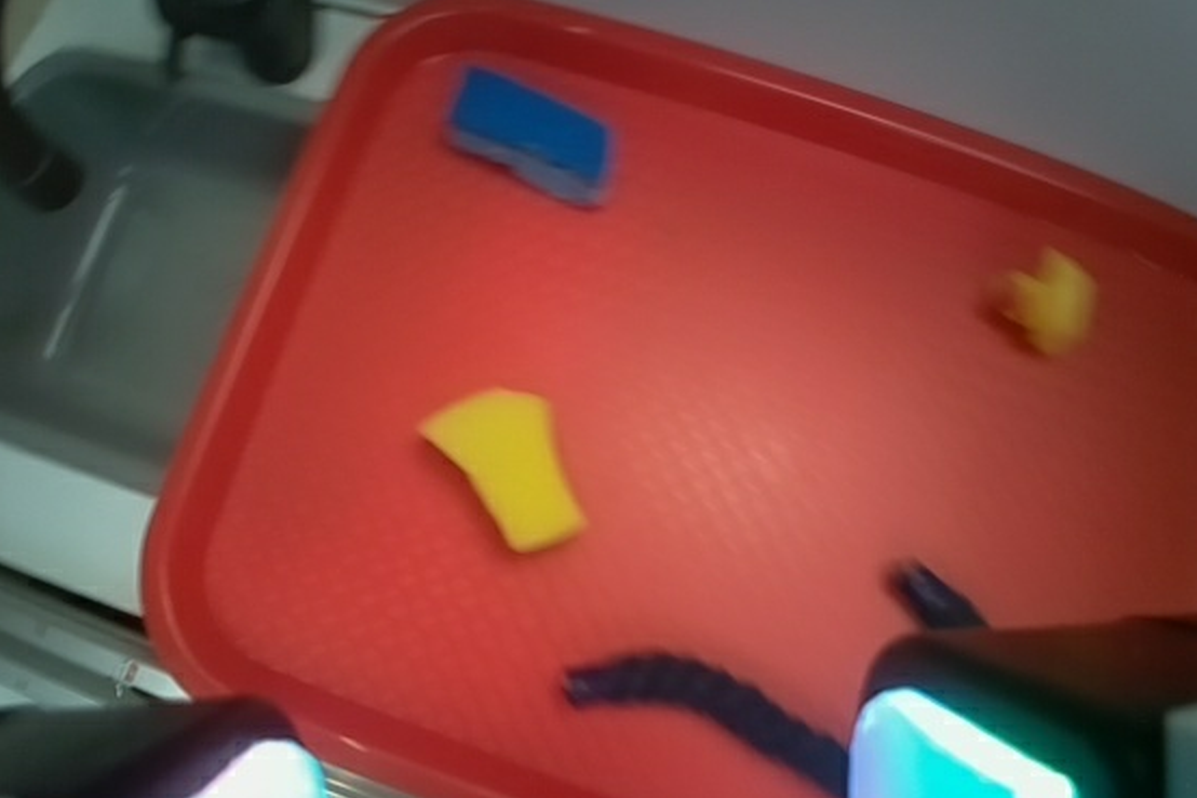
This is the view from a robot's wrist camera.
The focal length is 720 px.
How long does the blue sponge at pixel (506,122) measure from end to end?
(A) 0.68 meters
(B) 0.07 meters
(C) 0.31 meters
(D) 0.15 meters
(B)
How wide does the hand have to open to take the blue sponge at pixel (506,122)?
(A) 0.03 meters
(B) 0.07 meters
(A)
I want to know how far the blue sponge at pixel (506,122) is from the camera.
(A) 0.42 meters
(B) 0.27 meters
(B)
